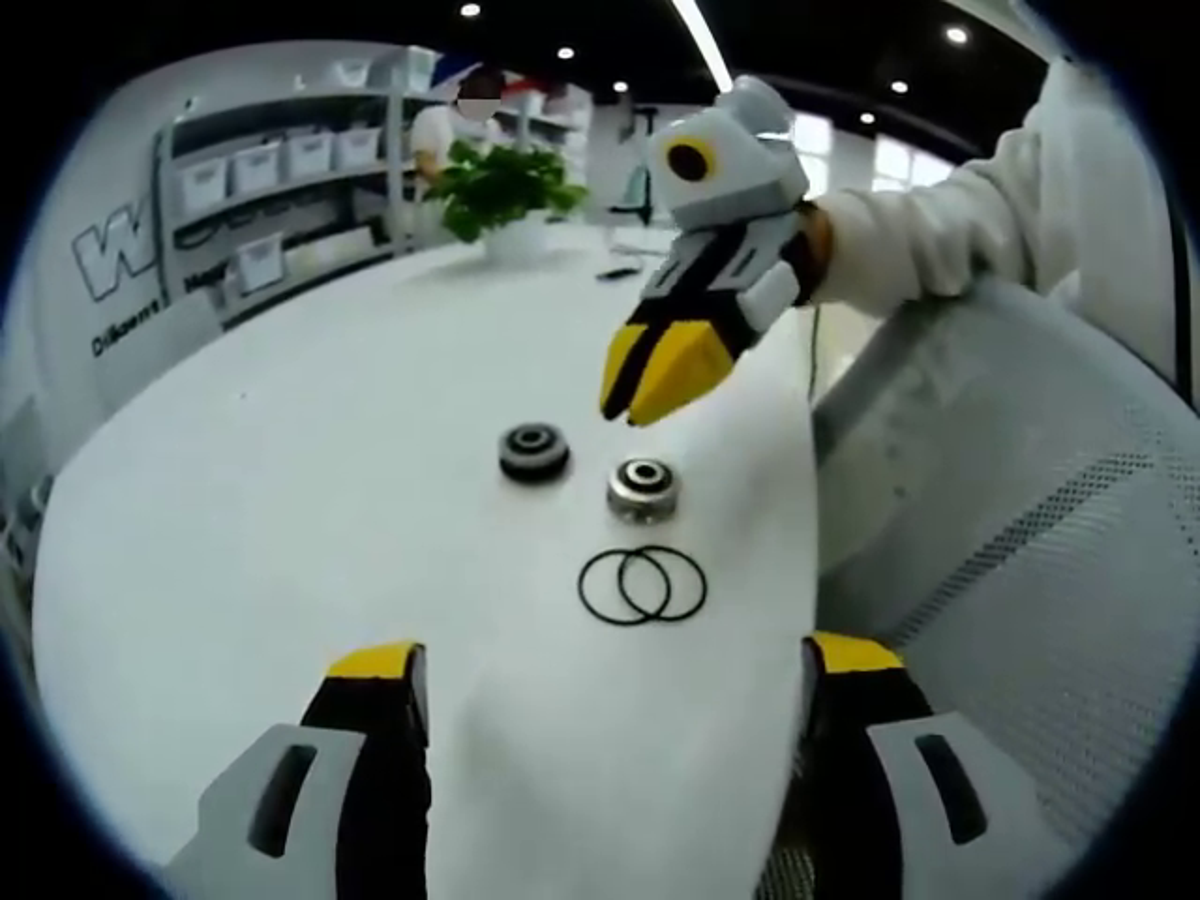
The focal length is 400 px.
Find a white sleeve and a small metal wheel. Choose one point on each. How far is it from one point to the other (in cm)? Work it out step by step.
White sleeve: at (910, 244), depth ≈ 19.1 cm
Small metal wheel: at (535, 454), depth ≈ 23.1 cm
Offset in the image plane ≈ 29.8 cm
Depth offset = 23.1 - 19.1 = 4.0 cm
Total distance = √(offset in the image plane² + depth offset²) = √(29.8² + 4.0²) = 30.1 cm
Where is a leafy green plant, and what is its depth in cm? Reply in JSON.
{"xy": [490, 188], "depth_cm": 64.2}
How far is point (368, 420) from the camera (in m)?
0.288
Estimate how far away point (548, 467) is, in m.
0.232
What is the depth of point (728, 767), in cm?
11.3
